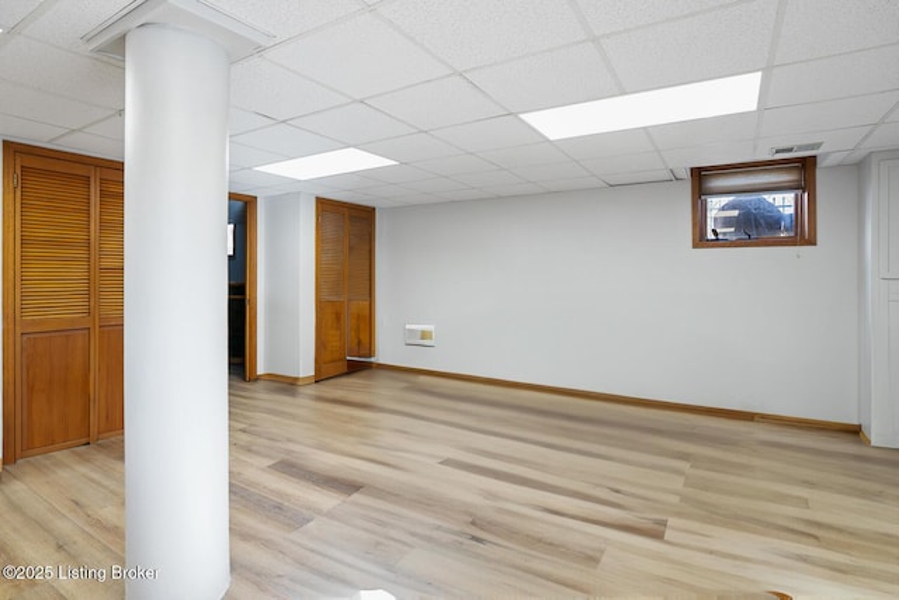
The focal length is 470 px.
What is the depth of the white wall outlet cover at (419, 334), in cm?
669.1
